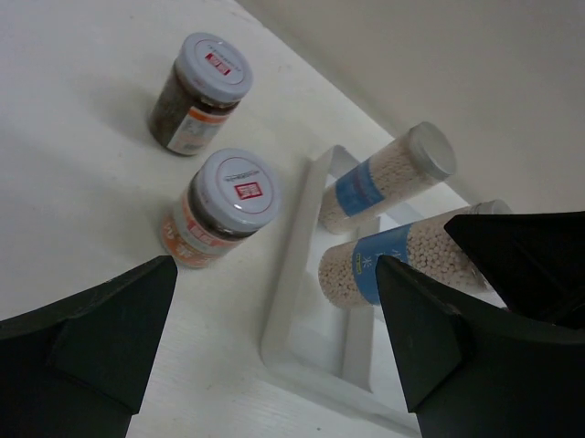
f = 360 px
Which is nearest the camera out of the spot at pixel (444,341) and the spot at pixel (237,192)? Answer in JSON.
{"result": "spot at pixel (444,341)"}
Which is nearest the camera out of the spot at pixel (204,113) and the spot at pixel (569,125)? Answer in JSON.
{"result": "spot at pixel (204,113)"}
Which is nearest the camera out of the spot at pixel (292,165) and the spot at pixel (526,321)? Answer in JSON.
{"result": "spot at pixel (526,321)"}
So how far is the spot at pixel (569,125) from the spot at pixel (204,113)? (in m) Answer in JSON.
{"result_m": 0.593}
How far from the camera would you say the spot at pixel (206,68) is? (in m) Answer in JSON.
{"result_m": 0.271}
